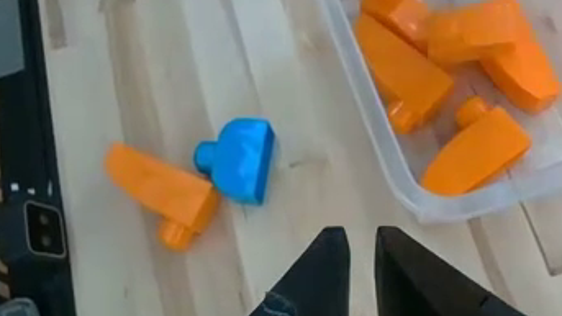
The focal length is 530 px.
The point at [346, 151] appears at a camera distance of 44 centimetres.
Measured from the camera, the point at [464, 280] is 8 centimetres away.
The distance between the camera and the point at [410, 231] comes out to 41 centimetres.
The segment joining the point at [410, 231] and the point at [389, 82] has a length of 12 centimetres.
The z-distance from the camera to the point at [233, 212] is 44 centimetres.
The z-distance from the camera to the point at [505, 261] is 39 centimetres.
